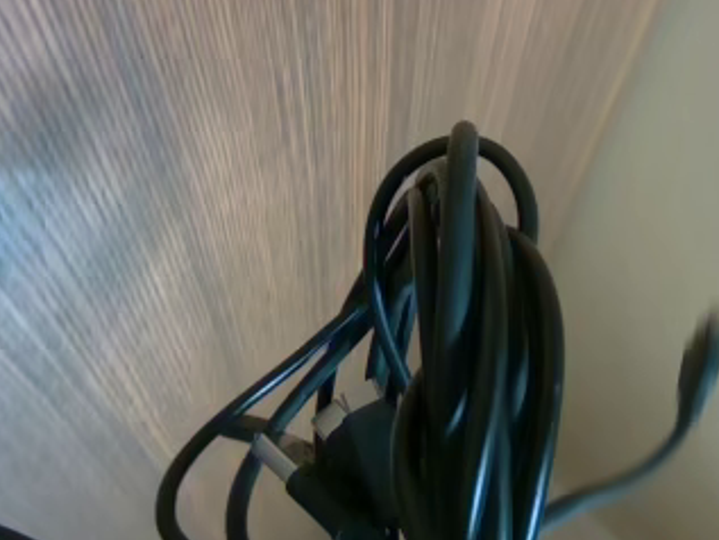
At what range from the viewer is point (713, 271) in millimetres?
540

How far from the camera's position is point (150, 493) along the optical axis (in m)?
0.411

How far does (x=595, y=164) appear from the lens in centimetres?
57.3

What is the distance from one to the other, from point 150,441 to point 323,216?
0.138 m

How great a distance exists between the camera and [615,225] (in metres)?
0.598

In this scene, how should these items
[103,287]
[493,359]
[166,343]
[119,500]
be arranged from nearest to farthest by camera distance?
[493,359]
[103,287]
[166,343]
[119,500]

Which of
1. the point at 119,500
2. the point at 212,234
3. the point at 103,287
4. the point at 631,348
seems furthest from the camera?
the point at 631,348

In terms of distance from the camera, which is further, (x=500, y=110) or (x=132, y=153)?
(x=500, y=110)

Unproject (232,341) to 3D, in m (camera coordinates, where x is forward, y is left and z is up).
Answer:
(0.358, 0.058, -0.034)

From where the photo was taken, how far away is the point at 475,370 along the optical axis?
8.9cm

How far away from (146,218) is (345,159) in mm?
93

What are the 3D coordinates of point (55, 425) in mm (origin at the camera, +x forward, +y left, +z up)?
(303, 116, -61)

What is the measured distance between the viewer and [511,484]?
0.083 metres

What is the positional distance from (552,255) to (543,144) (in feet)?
0.726

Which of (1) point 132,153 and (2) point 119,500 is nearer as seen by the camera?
(1) point 132,153

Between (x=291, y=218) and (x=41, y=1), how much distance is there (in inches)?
5.88

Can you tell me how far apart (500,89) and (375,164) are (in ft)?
0.278

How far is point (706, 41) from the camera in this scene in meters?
0.441

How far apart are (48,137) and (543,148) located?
33.8 centimetres

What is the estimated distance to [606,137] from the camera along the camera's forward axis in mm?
545

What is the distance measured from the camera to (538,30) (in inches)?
14.19

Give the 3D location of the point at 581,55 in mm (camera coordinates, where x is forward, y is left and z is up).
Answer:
(417, -128, 123)

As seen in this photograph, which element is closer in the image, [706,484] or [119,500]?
[119,500]
